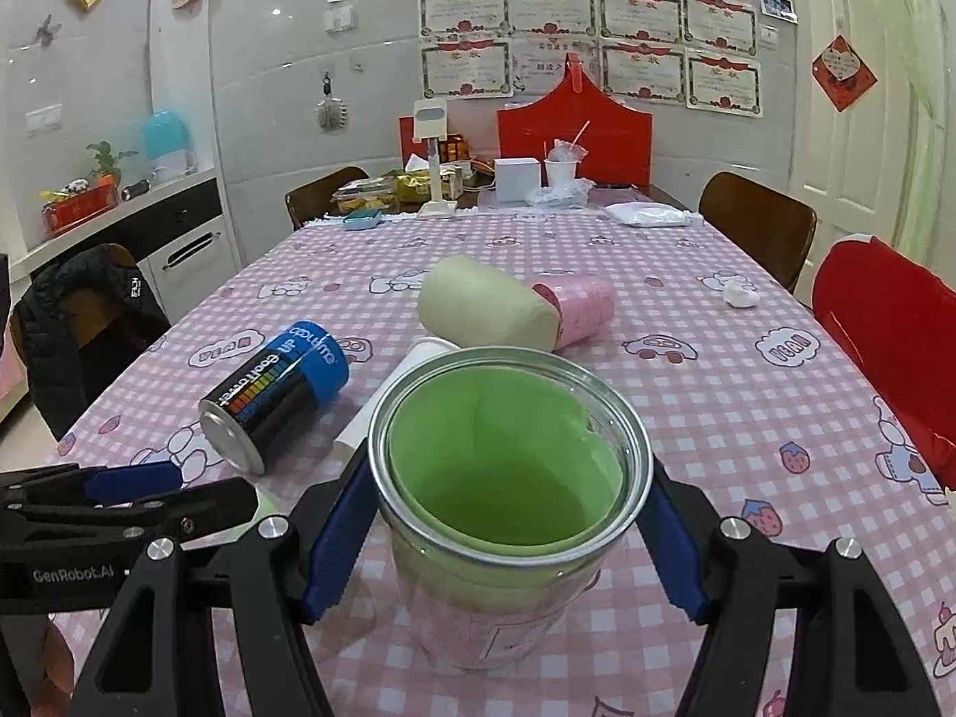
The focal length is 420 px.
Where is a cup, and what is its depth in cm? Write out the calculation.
Location: (581, 300)
Edge pixels: (567, 276), (590, 335)
Size in pixels = sqrt((590 - 567)^2 + (335 - 276)^2) = 63 px
True size ≈ 5.5 cm
Distance = focal length * true size / size in pixels = 420 * 5.5 / 63 = 36.7 cm
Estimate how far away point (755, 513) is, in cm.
20.7
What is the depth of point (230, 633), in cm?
14.7
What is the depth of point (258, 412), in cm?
23.0
